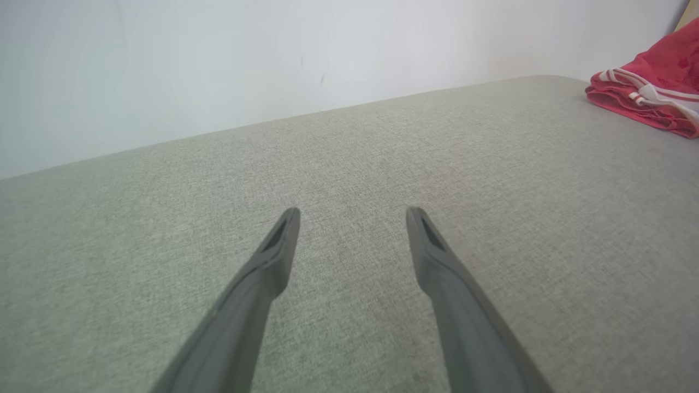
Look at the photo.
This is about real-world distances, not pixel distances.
Q1. Calculate the distance from the spot at (366, 327) to the spot at (321, 343).
A1. 20 millimetres.

Q2. Between the spot at (219, 286) and the spot at (466, 142), which is nearer the lens?
A2. The spot at (219, 286).

Q3. From this vantage point, how far off is the spot at (237, 49)?
A3. 406 millimetres.

Q4. Is the spot at (539, 83) or is the spot at (321, 343) the farther one from the camera?
A4. The spot at (539, 83).

Q5. What distance separates the spot at (539, 83) from the spot at (347, 354)?
A5. 492 millimetres.

Q6. What is the distance between the camera and the spot at (366, 327)?
A6. 117 millimetres.

Q7. Distance of the spot at (347, 354) from the lens?
A7. 109 millimetres.

